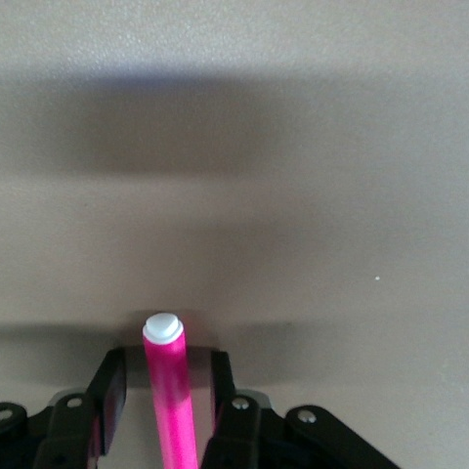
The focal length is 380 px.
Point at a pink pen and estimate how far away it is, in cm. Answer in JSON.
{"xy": [163, 331], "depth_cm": 13.7}
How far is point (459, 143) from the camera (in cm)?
12.8
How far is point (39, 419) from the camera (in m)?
0.115
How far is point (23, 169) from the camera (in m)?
0.127
